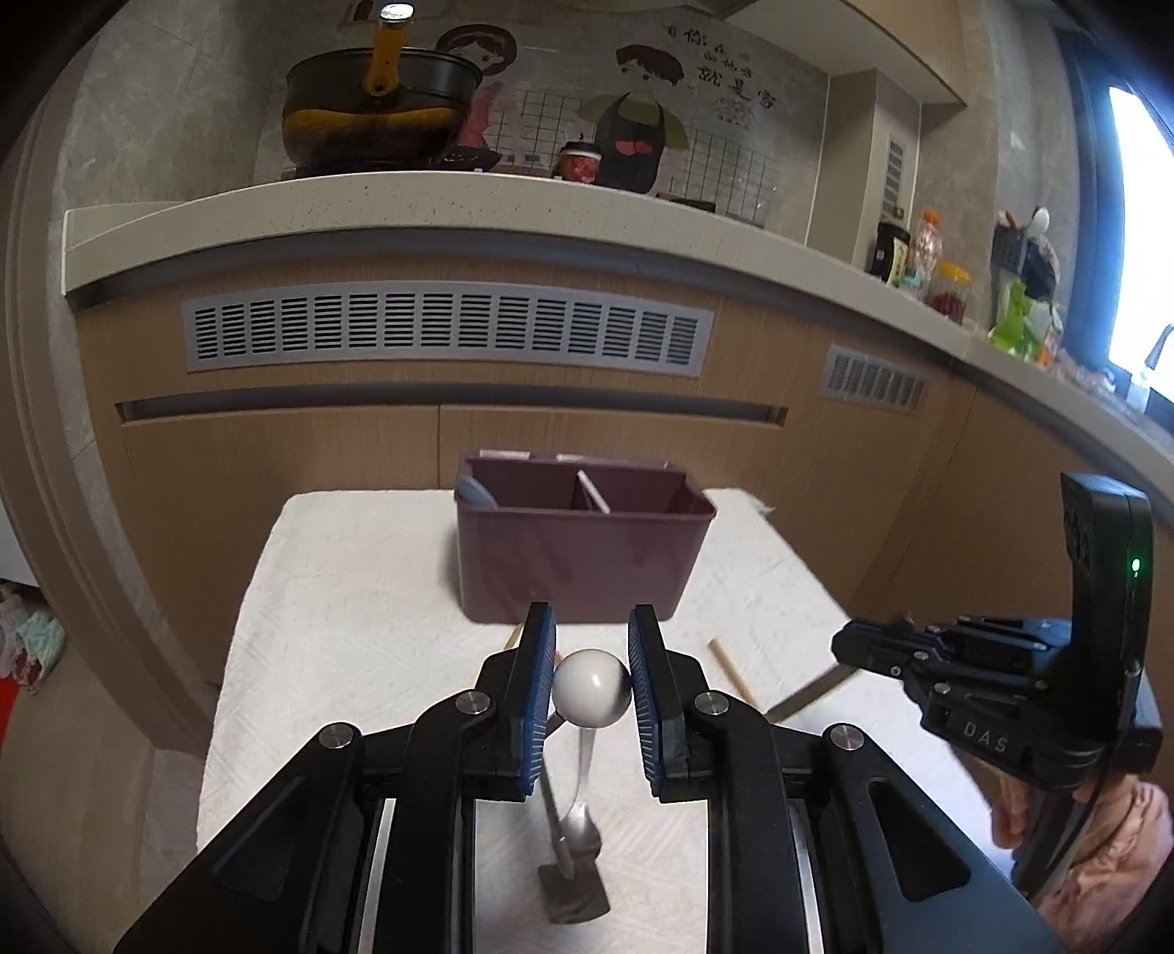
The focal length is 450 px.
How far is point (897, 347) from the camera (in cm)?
55.5
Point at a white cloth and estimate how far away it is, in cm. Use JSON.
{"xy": [352, 627], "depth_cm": 30.1}
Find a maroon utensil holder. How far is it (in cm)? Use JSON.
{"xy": [544, 544], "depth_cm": 30.5}
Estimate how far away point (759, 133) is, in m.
0.798
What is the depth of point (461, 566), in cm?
31.1
